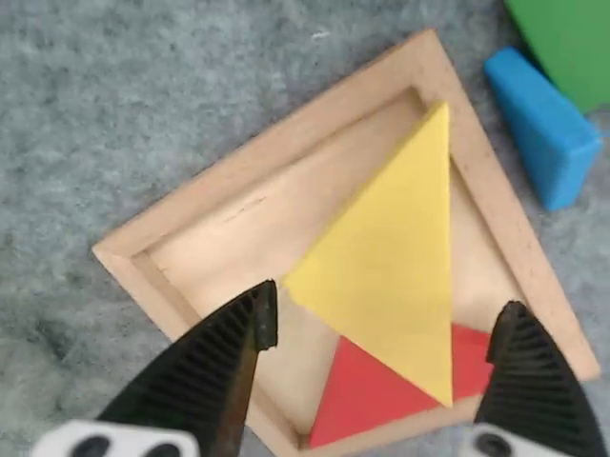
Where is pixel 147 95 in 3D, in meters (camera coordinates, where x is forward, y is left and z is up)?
(0.132, 0.046, 0.039)

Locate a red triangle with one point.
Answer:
(367, 394)

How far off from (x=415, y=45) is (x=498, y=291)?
91 mm

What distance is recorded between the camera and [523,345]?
9.9 centimetres

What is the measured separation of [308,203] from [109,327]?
0.100 meters

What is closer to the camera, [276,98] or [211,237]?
[276,98]

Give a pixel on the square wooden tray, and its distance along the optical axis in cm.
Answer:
[258,167], 13.7 cm

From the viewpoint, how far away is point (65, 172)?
14.5 centimetres

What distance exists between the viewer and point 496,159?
128 millimetres

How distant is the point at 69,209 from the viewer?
0.499ft

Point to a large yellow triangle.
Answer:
(391, 258)

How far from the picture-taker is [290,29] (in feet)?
0.395

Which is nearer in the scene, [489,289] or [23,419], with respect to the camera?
[489,289]

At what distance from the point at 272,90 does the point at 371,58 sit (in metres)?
0.030

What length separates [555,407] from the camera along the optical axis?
8.4 cm

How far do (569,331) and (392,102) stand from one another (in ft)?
0.353

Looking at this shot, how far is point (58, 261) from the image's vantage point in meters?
0.163

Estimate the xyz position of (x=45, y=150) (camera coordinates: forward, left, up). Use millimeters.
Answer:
(142, 83, 24)

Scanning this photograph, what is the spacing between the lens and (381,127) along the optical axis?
0.130 metres

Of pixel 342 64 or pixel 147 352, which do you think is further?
pixel 147 352
